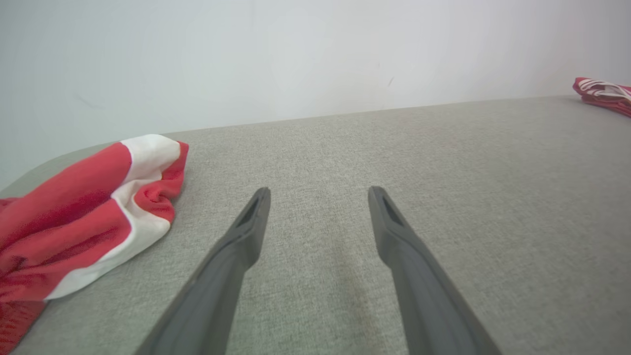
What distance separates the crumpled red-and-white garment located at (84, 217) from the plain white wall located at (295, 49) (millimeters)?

421 millimeters

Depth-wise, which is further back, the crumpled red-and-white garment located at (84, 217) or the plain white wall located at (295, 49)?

The plain white wall

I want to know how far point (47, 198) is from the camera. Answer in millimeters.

122 millimeters

